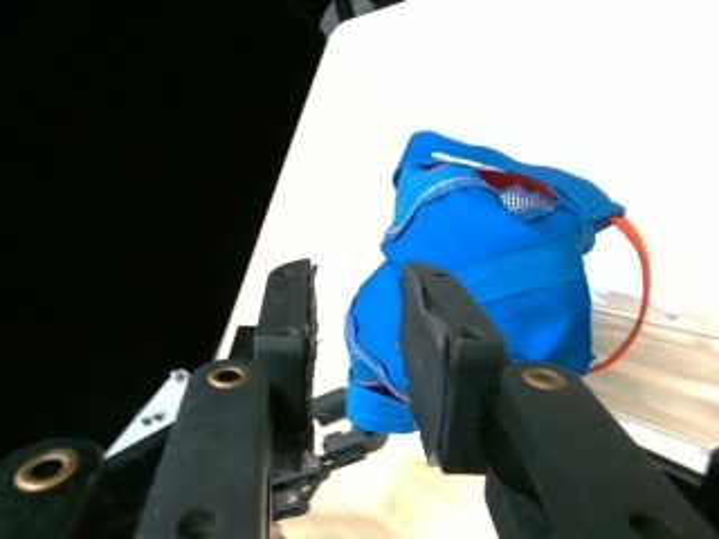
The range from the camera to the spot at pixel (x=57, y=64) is 36.1 in.
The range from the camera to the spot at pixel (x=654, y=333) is 12.5 in.
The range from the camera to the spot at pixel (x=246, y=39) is 45.2 in.
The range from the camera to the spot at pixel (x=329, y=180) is 22.6 in.
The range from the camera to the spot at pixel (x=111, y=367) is 44.9 in.
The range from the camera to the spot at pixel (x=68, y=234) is 39.7 in.
